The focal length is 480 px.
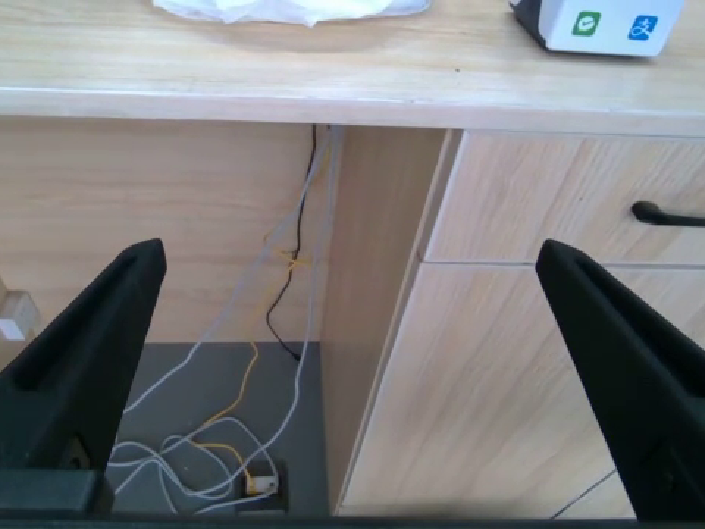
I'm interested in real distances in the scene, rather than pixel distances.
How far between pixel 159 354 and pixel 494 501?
2.709ft

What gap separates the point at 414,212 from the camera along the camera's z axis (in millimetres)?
433

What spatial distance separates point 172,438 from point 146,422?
0.253 ft

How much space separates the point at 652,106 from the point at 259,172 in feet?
2.116

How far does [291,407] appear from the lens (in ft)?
3.710

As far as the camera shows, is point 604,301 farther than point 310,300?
No

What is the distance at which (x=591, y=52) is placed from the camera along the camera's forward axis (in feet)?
1.272

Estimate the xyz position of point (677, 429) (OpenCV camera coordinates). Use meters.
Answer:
(0.054, 0.027, 0.083)

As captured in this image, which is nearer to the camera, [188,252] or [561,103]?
[561,103]

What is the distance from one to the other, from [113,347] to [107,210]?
36.68 inches

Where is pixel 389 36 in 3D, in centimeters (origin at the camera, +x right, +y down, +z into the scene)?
(2.8, -18.0, 38.4)

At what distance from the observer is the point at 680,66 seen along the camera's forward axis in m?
0.395

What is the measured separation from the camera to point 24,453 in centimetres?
6.4

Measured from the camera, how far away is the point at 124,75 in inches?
12.32

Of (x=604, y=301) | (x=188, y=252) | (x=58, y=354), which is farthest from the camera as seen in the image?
(x=188, y=252)

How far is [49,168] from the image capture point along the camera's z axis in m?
0.824

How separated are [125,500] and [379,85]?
102.4cm

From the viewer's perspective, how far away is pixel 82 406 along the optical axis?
7.9 cm

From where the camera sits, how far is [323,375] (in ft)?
3.668

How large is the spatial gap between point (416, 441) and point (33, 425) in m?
0.652

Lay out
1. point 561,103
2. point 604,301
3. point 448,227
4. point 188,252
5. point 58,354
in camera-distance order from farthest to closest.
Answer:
point 188,252 > point 448,227 > point 561,103 > point 604,301 > point 58,354

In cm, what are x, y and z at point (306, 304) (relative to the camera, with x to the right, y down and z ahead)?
(-11.7, 9.9, 114.2)

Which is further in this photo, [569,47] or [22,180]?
[22,180]
